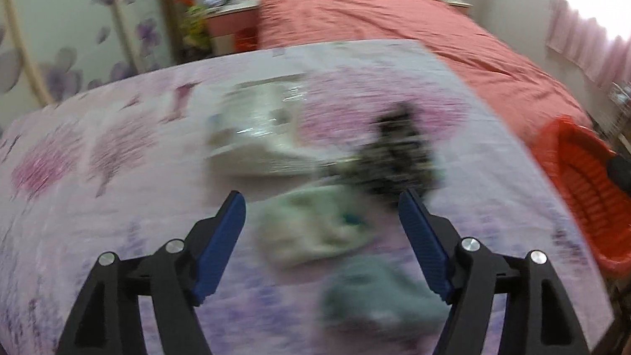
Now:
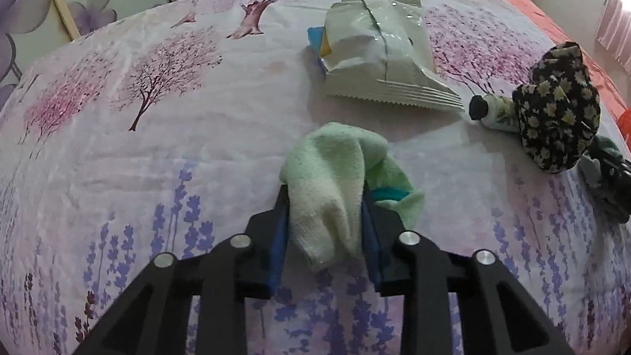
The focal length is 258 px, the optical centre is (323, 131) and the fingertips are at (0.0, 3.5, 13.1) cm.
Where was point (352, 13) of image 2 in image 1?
[239, 101]
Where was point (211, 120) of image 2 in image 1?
[149, 189]
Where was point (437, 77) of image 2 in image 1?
[292, 150]
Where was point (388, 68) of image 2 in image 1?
[252, 149]
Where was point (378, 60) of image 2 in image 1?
[247, 143]
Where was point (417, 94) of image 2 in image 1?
[268, 167]
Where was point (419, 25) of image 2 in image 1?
[297, 100]
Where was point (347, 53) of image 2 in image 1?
[227, 139]
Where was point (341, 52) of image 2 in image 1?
[220, 141]
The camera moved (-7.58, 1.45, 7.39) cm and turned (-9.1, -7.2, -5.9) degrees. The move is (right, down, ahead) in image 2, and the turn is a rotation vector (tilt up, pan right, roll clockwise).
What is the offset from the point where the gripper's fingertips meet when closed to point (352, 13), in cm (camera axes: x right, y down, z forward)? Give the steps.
Match in image 1: (239, 101)
Lens distortion: too large to triangulate
Estimated depth ≈ 18.4 cm
Right of the camera ≈ 2.2 cm
Down from the camera ≈ -9.1 cm
From the fingertips = (right, down, depth) − fingertips = (2.2, -9.1, 18.4) − (0.0, 3.5, 13.1) = (2.2, -12.6, 5.3) cm
Between the fingers? no
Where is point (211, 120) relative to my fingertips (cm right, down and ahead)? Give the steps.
Match in image 1: (149, 189)
Lens distortion: too large to triangulate
Estimated depth ≈ 16.6 cm
Right of the camera ≈ -7.7 cm
Down from the camera ≈ -0.8 cm
From the fingertips = (right, down, depth) − fingertips = (-7.7, -0.8, 16.6) − (0.0, 3.5, 13.1) = (-7.7, -4.3, 3.5) cm
Between the fingers? no
